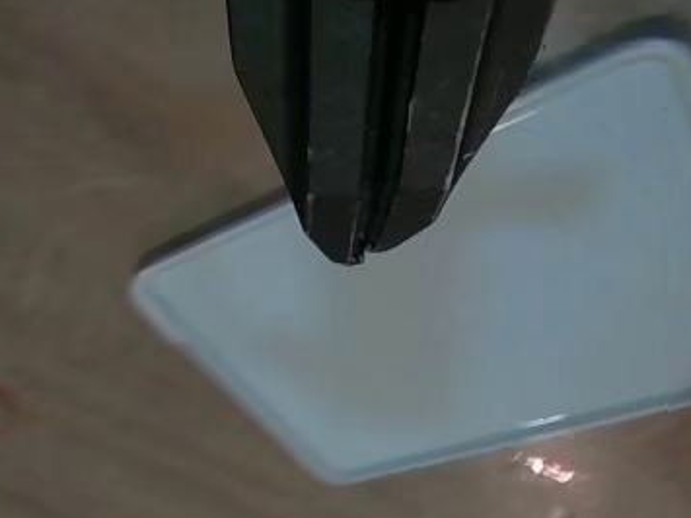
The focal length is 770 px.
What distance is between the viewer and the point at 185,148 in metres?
0.240

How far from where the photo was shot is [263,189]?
248mm

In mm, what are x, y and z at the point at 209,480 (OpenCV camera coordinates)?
(-67, 109, 369)

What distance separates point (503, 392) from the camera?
29.7 cm

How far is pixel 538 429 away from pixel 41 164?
212 mm

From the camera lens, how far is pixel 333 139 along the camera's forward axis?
0.081m

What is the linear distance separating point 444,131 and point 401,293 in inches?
7.43

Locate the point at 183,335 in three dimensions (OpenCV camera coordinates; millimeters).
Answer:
(-63, 30, 295)

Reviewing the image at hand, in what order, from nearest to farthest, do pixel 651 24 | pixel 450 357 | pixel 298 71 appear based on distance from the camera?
pixel 298 71 → pixel 651 24 → pixel 450 357

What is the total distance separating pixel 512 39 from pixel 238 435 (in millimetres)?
290

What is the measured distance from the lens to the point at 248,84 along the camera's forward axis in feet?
0.261

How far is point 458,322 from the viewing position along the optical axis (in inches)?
10.79

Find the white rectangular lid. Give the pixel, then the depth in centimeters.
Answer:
(489, 287), 26.3 centimeters

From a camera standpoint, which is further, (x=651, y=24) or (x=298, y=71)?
(x=651, y=24)

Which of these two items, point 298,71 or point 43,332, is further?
point 43,332

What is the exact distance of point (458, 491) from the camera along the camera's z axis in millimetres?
348

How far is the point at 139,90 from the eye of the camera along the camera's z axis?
228mm

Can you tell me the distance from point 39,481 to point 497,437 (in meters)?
0.241
